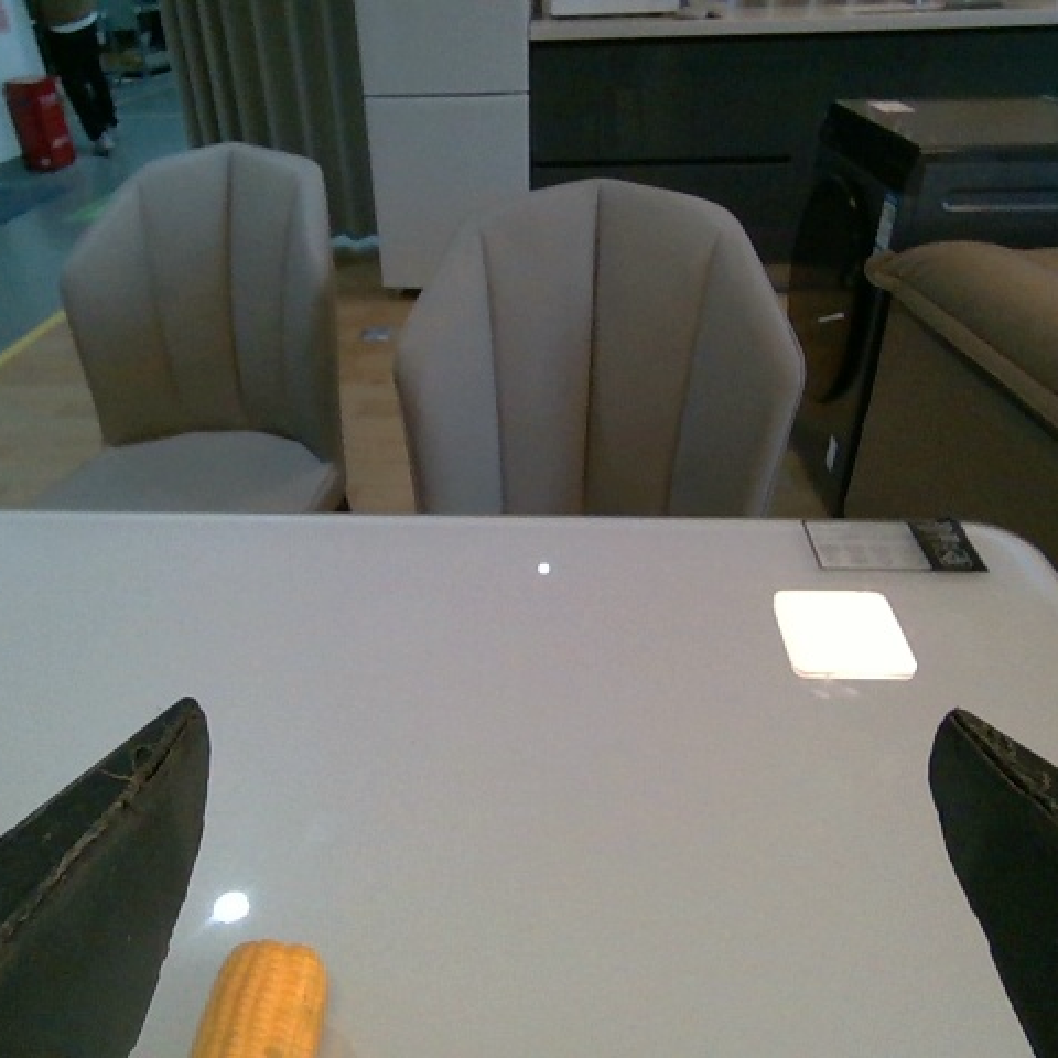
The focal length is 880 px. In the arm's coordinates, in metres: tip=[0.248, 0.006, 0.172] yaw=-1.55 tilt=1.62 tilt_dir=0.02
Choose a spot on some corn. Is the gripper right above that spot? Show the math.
Corn: at (263, 1012)
Spot straight below the gripper: below the image
Gap right in the image: about -0.117 m
Gap up in the image: about 0.157 m
Image right, in the arm's axes = (cos(yaw), sin(yaw)) = (cos(-1.55), sin(-1.55)) = (0.021, -1.000)
Image up, in the arm's axes = (-sin(yaw), cos(yaw)) = (1.000, 0.021)
Move = gap right * image right + gap up * image up = -0.117 * (0.021, -1.000) + 0.157 * (1.000, 0.021) = (0.155, 0.120) m
Target = tip + move = (0.248, 0.006) + (0.155, 0.120) = (0.403, 0.126) m
Length of the move = sqrt(0.155^2 + 0.120^2) = 0.196 m
Lined up (within 0.02 m)? 0.196 >= 0.02, so no
